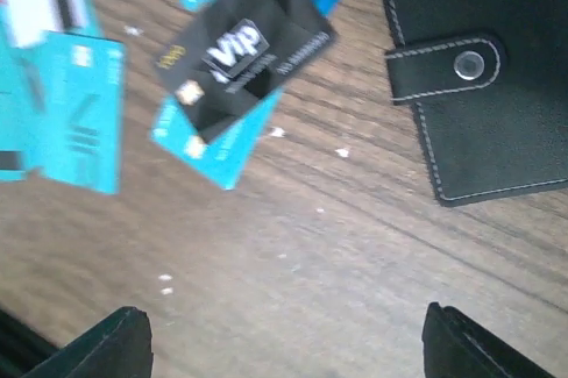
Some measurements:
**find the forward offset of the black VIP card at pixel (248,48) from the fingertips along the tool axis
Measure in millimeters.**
About 148 mm

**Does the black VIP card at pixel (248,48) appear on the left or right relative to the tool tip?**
Left

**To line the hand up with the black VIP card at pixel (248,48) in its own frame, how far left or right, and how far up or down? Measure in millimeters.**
18 mm to the left, 32 mm up

